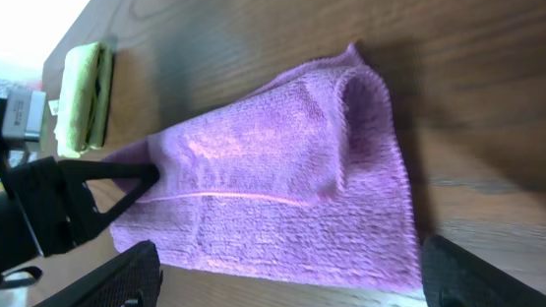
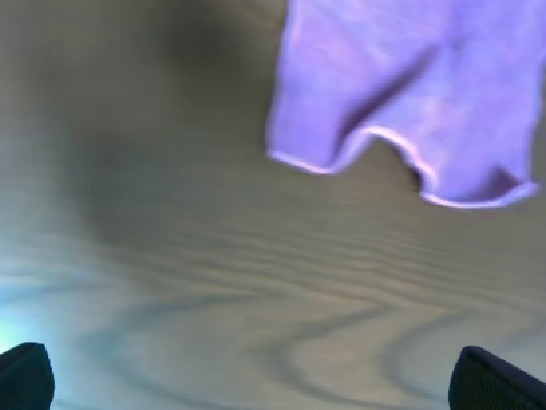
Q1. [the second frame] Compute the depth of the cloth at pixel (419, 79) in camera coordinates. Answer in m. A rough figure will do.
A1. 0.32

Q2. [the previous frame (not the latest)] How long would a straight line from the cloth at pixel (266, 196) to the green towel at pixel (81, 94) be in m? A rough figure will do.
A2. 0.35

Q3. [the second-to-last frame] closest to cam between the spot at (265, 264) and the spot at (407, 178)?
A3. spot at (407, 178)

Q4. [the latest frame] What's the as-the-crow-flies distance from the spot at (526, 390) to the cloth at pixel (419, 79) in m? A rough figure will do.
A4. 0.28

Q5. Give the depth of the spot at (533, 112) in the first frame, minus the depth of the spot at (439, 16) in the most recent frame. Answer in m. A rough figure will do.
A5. -0.25

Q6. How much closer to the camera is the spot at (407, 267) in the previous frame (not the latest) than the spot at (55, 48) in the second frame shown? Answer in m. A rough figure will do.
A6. 0.10

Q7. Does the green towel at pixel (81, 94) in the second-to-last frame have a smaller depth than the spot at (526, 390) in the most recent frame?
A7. no

